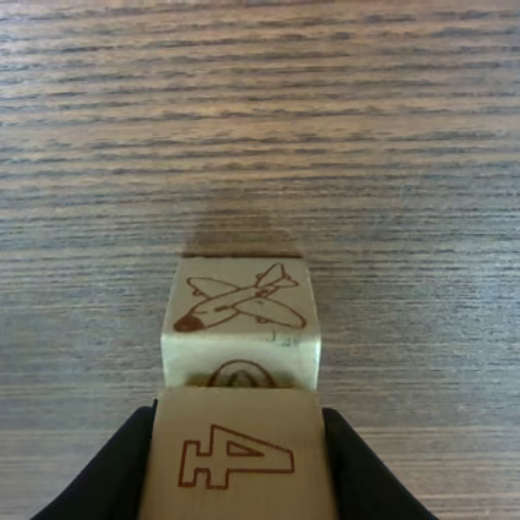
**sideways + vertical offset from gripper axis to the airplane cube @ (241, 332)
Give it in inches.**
right: 0.0, then up: 0.9

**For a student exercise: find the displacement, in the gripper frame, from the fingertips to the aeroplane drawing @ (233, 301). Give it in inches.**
left: 0.0, then up: 0.9, then forward: 0.5

